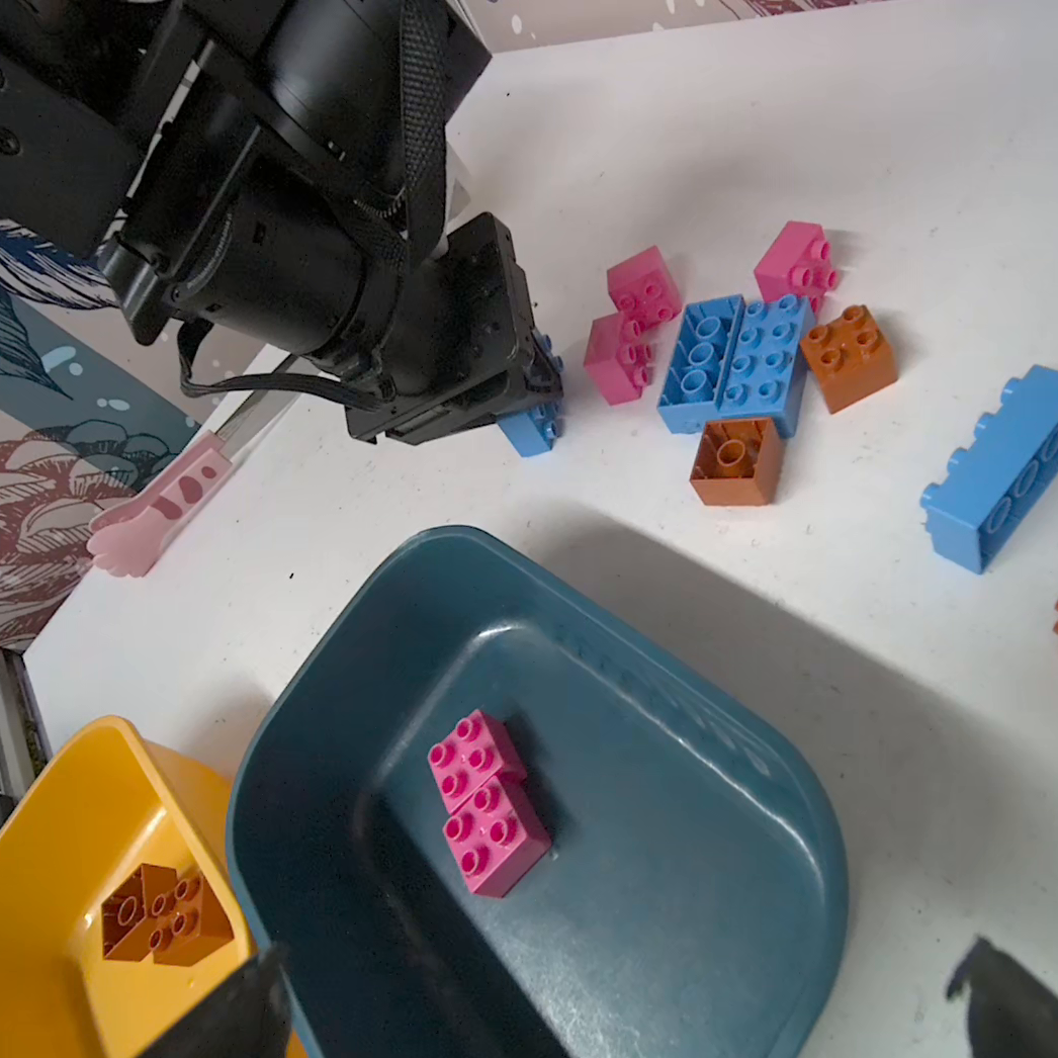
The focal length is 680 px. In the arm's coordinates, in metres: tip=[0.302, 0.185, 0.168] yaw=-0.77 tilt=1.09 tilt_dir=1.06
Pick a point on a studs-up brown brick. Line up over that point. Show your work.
Studs-up brown brick: at (851, 356)
Spot straight below the gripper: (792, 1011)
Gap right in the picture ≈ 0.050 m
Gap up in the picture ≈ 0.233 m
Picture right, in the arm's axes = (cos(yaw), sin(yaw)) = (cos(-0.77), sin(-0.77)) = (0.718, -0.696)
Picture up, in the arm's axes = (-sin(yaw), cos(yaw)) = (0.696, 0.718)
Move = gap right × picture right + gap up × picture up = 0.050 × (0.718, -0.696) + 0.233 × (0.696, 0.718) = (0.198, 0.132) m
Goal = tip + move = (0.302, 0.185) + (0.198, 0.132) = (0.500, 0.317) m
Distance to move = √(0.198² + 0.132²) = 0.238 m
Lined up to begin with (within 0.02 m)? 0.238 ≥ 0.02, so no
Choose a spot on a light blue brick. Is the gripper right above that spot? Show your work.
Light blue brick: at (709, 326)
Spot straight below the gripper: (792, 1011)
Gap right in the picture ≈ -0.011 m
Gap up in the picture ≈ 0.284 m
Picture right, in the arm's axes = (cos(yaw), sin(yaw)) = (cos(-0.77), sin(-0.77)) = (0.718, -0.696)
Picture up, in the arm's axes = (-sin(yaw), cos(yaw)) = (0.696, 0.718)
Move = gap right × picture right + gap up × picture up = -0.011 × (0.718, -0.696) + 0.284 × (0.696, 0.718) = (0.190, 0.212) m
Goal = tip + move = (0.302, 0.185) + (0.190, 0.212) = (0.492, 0.397) m
Distance to move = √(0.190² + 0.212²) = 0.285 m
Lined up (within 0.02 m)? 0.285 ≥ 0.02, so no
